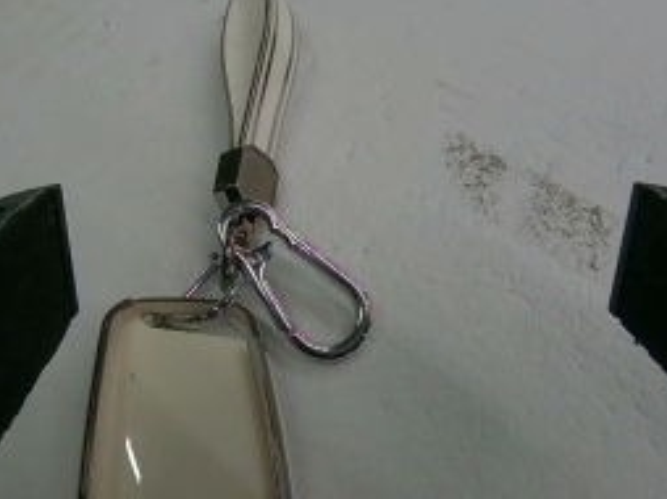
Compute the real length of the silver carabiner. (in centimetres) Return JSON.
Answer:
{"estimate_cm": 4.6}
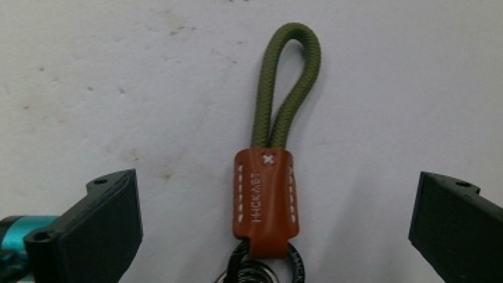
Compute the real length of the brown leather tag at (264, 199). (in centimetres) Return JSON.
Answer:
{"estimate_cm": 3.9}
